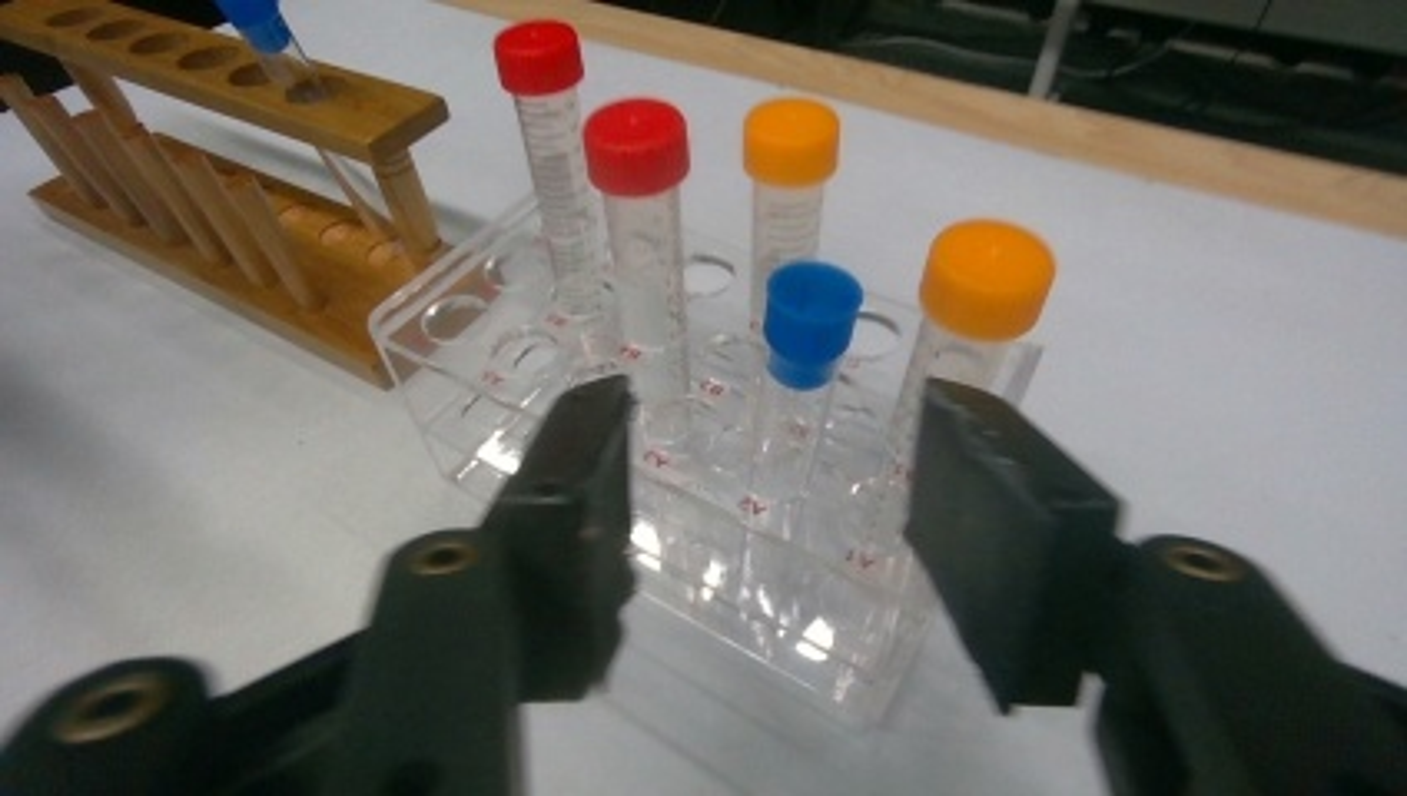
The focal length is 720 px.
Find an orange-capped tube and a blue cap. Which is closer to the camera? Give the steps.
Orange-capped tube: pixel (794, 124), depth ≈ 15.2 cm
Blue cap: pixel (814, 290), depth ≈ 12.3 cm
Compare the depths: 12.3 < 15.2
Closer: blue cap
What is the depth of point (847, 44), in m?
1.84
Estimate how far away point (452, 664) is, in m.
0.06
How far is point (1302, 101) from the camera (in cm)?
159.8
